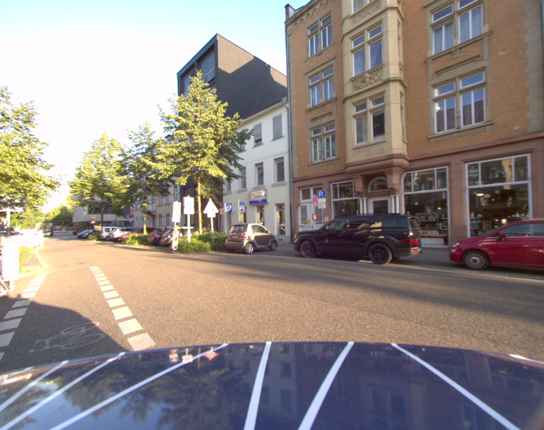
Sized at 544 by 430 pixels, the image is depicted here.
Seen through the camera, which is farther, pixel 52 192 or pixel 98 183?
pixel 98 183

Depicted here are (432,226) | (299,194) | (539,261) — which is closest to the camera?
(539,261)

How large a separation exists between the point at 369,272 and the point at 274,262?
12.1 ft

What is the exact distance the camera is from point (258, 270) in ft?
26.5

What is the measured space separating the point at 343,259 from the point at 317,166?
26.6 feet

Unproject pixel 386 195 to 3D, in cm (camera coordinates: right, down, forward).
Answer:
(591, -100, 1265)

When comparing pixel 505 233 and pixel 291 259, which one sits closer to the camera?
pixel 505 233

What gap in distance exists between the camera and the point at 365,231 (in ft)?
28.1

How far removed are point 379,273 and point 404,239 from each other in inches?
55.2

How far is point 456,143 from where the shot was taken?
1080 centimetres

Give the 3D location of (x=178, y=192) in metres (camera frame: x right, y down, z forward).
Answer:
(-11.53, -2.76, 29.96)

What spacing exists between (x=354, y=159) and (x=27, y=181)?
545 inches

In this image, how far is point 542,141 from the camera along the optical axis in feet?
29.6

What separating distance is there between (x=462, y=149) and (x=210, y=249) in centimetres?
1289

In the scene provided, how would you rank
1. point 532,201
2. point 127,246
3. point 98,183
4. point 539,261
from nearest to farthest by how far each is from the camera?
point 539,261, point 532,201, point 127,246, point 98,183

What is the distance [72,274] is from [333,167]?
44.6 feet

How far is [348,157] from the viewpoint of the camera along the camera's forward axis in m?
13.0

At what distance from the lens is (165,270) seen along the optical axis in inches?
332

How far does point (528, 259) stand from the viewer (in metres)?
6.36

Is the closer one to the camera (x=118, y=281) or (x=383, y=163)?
(x=118, y=281)

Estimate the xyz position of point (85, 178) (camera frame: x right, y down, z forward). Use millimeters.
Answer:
(-22917, -4520, 29818)

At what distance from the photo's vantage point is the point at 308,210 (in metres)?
16.6

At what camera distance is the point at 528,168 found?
9.37 metres
